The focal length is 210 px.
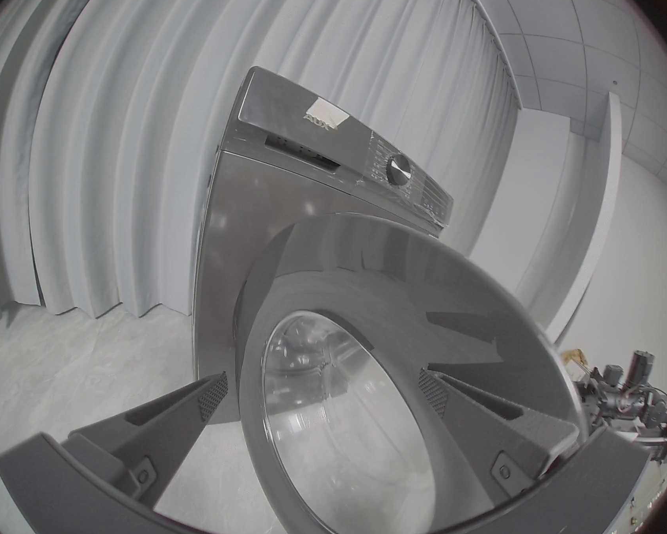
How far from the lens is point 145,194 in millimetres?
524

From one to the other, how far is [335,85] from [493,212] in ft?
7.697

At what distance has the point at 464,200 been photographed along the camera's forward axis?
1.653m

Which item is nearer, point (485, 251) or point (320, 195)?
point (320, 195)

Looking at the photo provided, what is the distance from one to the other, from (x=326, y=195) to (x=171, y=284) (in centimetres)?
82.4

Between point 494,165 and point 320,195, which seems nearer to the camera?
point 320,195

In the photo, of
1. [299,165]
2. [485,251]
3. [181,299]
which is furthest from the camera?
[485,251]

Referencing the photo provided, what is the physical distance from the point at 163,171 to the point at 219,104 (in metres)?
0.309

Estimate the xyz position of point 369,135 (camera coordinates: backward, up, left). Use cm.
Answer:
(-31.7, 22.5, -6.5)

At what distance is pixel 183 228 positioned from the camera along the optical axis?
65.5 cm

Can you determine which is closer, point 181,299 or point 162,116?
point 162,116

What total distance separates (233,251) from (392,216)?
0.317 metres

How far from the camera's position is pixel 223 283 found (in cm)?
30.0

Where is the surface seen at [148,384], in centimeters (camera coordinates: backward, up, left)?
(-45.8, -39.0, 60.7)

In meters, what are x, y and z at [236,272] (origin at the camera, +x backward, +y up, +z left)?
(-0.305, -0.009, 0.153)

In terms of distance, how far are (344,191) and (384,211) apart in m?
0.110

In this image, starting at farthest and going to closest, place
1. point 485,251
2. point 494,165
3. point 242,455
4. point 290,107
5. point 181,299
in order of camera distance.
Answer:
point 485,251, point 494,165, point 181,299, point 242,455, point 290,107

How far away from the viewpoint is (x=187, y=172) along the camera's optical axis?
1.910 feet

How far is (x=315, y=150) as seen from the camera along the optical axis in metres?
0.270

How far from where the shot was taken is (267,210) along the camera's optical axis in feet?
0.941

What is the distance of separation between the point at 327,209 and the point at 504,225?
2619 millimetres

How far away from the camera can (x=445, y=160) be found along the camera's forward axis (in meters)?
1.274

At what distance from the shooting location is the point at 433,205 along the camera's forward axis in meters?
0.485
